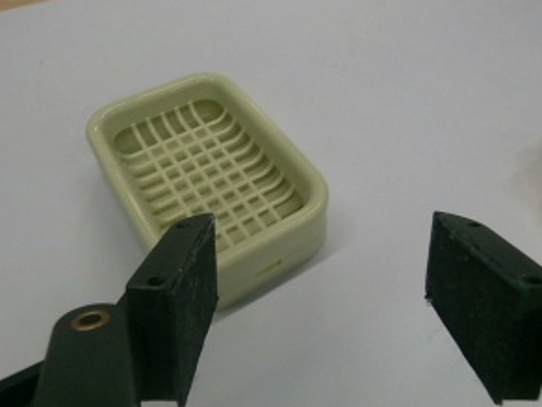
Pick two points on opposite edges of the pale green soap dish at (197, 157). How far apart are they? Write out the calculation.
True span ~ 8.3 cm
Edges: (133, 225), (284, 137)
Apparent span = sqrt((284 - 133)**2 + (225 - 137)**2) = 175 px
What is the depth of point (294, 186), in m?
0.197
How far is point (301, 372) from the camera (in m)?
0.167
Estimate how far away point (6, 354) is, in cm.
16.9
